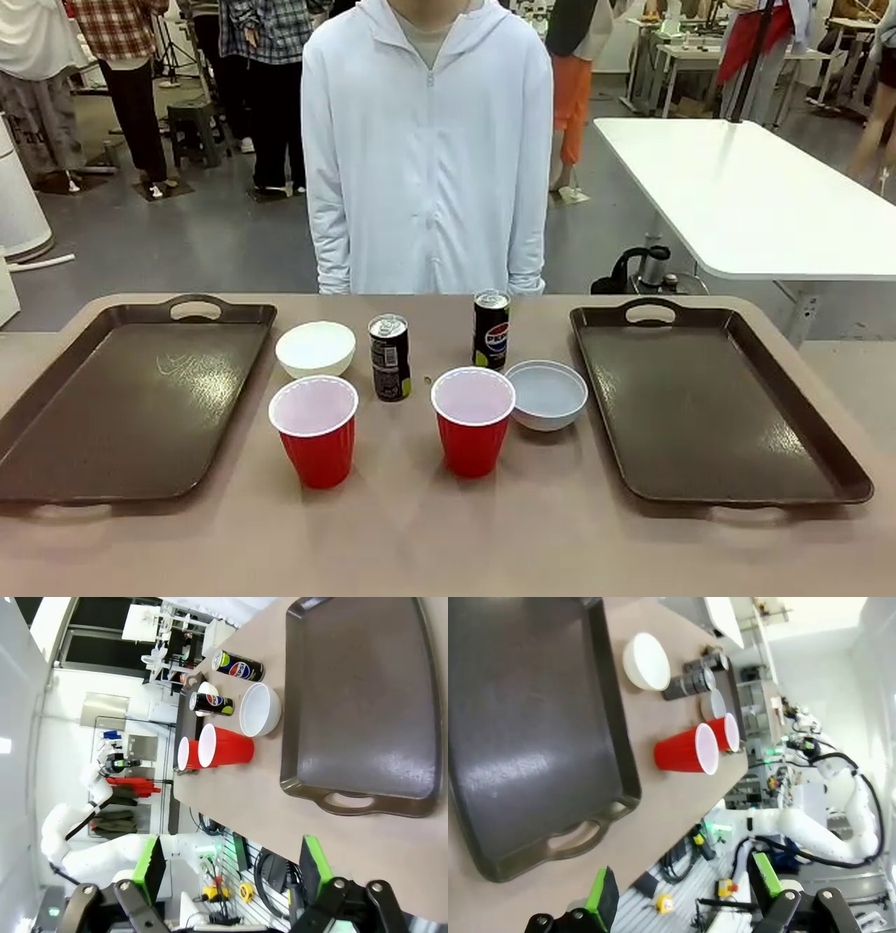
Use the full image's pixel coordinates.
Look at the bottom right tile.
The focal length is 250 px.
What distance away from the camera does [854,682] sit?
3.507m

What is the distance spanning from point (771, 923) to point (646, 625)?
0.598m

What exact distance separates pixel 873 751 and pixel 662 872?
4.361 meters

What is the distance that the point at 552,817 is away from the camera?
11.97 inches

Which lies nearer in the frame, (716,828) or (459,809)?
(459,809)

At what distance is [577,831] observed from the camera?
335 mm

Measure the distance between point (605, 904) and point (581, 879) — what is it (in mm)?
254

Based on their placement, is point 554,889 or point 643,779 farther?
point 643,779

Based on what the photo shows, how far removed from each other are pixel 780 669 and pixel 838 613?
1.760 m

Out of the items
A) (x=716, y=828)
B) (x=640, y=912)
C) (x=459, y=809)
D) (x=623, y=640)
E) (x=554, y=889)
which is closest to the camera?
(x=459, y=809)

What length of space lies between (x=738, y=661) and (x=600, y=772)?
4.754 metres

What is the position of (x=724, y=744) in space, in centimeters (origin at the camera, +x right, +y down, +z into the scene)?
(13.3, -5.9, 56.5)

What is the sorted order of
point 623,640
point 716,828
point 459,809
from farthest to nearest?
point 716,828 → point 623,640 → point 459,809

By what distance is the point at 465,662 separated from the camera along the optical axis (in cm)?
20.9

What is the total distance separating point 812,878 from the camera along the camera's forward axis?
9.807ft

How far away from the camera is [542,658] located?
11.95 inches

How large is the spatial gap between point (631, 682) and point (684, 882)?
0.662m

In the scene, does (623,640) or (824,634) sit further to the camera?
(824,634)

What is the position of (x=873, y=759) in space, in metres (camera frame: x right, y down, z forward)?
(3.489, -0.182, 3.276)

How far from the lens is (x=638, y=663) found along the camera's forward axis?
0.426 meters

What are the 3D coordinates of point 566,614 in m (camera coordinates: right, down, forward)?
(-0.161, -0.251, 0.335)

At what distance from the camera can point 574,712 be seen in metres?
0.348

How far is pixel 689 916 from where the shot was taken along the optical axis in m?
0.793
